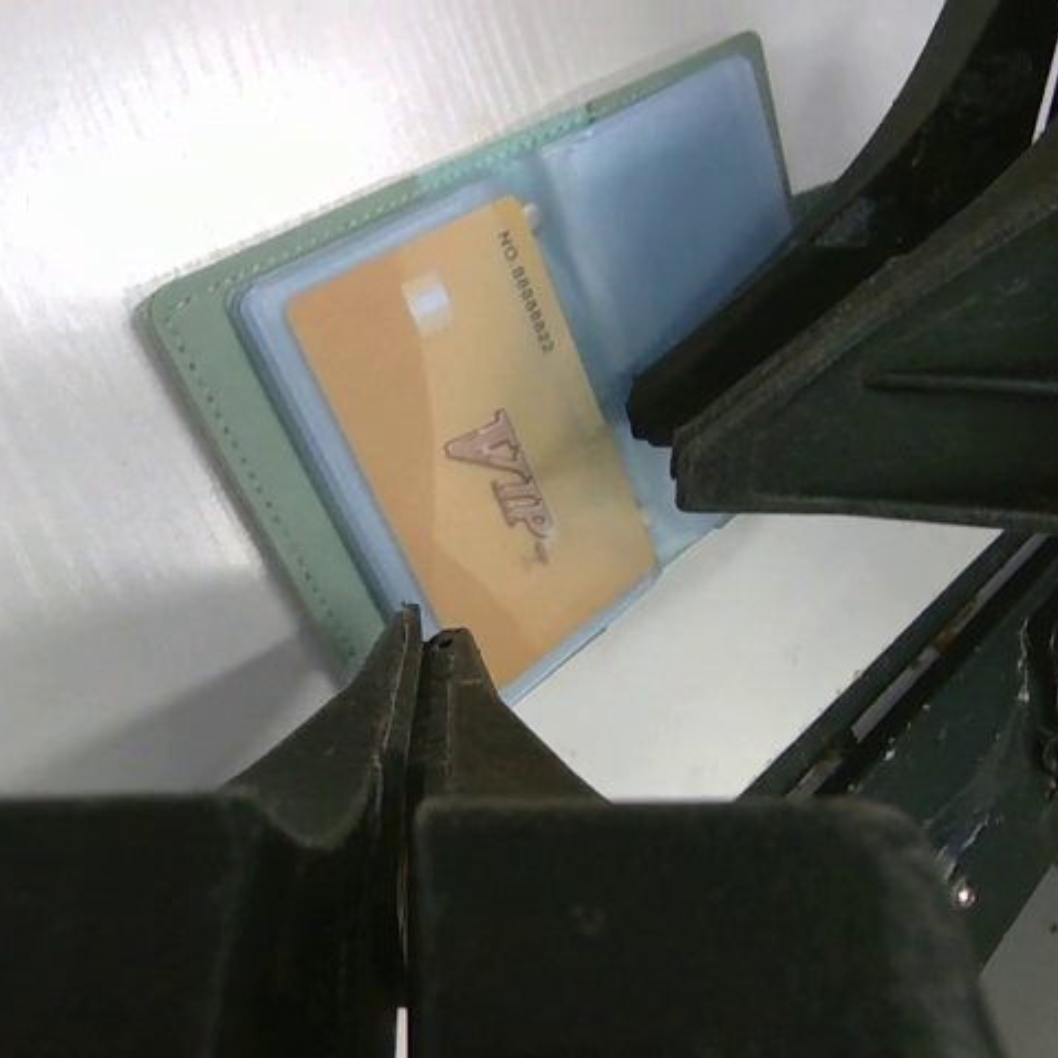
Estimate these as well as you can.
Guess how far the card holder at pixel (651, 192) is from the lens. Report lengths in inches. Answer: 7.3 in
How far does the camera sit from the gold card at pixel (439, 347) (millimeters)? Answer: 160 mm
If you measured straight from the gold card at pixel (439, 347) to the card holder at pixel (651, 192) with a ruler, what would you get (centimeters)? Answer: 6.6 cm
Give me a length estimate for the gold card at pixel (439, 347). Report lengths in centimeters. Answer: 8.3 cm
